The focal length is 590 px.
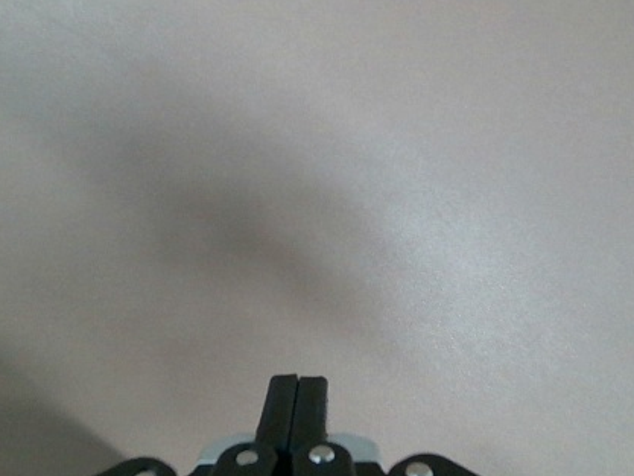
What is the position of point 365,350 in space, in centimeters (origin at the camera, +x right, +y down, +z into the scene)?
(2.3, 5.3, 28.2)

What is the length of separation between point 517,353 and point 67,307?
0.215 metres

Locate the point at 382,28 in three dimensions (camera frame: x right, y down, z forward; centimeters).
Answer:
(3.2, -10.1, 27.6)

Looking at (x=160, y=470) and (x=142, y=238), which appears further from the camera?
(x=142, y=238)

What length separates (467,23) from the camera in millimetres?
275

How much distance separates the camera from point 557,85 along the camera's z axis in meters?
0.275

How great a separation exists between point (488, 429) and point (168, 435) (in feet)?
0.498

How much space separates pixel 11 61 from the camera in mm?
282

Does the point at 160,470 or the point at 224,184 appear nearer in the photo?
the point at 160,470

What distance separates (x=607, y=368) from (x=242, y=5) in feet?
0.810

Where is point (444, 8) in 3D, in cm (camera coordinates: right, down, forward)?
(6.2, -11.1, 27.5)

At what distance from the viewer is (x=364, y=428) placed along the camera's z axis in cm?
28.4

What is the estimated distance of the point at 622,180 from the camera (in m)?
0.275

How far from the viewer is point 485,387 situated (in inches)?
11.07

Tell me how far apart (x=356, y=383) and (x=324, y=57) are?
0.156m

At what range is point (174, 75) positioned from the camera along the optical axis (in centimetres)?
28.0

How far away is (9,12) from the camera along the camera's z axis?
28.1cm

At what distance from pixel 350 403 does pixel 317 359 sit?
0.026 m

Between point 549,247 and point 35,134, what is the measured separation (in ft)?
0.827

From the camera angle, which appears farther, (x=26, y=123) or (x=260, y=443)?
(x=26, y=123)

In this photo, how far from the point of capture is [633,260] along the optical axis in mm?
277
